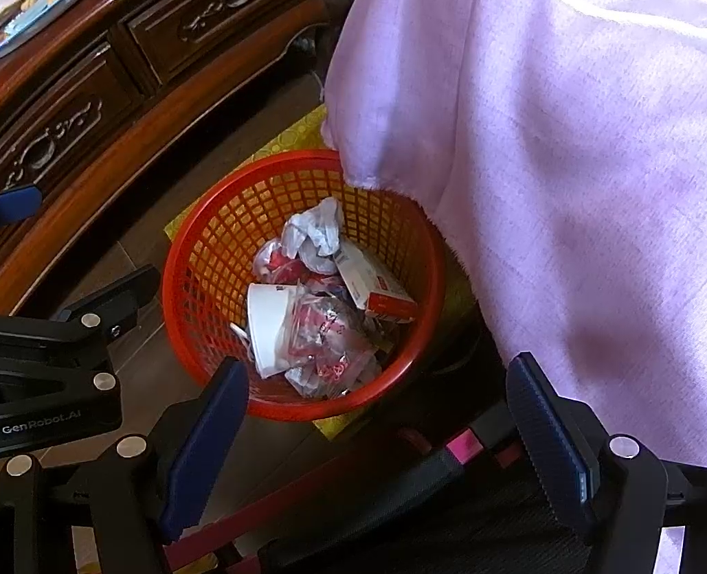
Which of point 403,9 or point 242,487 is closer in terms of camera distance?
point 403,9

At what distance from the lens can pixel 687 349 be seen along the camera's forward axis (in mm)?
106

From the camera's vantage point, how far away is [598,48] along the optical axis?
0.418 feet

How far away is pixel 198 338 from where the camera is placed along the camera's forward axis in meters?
0.31

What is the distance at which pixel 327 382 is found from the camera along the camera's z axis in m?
0.32

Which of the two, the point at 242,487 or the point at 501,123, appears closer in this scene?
the point at 501,123

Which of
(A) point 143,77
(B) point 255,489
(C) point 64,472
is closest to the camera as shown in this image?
(C) point 64,472

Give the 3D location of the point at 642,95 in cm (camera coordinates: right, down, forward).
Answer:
(10.8, -7.0, 11.9)

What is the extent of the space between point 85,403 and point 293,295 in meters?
0.27

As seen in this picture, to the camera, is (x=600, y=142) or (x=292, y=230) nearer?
(x=600, y=142)

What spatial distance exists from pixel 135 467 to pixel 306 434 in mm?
550

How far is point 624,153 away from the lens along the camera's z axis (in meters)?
0.13

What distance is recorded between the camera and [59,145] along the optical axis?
0.43 meters

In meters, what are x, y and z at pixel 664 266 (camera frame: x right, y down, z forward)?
(0.105, -0.005, 0.116)

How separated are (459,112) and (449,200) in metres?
0.06

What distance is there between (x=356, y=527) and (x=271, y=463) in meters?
0.41

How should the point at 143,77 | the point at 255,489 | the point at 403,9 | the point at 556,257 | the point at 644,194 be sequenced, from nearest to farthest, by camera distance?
the point at 644,194, the point at 556,257, the point at 403,9, the point at 143,77, the point at 255,489

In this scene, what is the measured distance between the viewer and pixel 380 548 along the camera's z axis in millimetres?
182

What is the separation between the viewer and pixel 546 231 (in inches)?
6.41

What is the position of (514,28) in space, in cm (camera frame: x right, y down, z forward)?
(6.9, -11.1, 14.8)

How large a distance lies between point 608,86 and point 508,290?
0.10 metres

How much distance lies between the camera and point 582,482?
6.6 cm

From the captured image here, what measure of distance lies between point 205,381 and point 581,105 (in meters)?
0.27
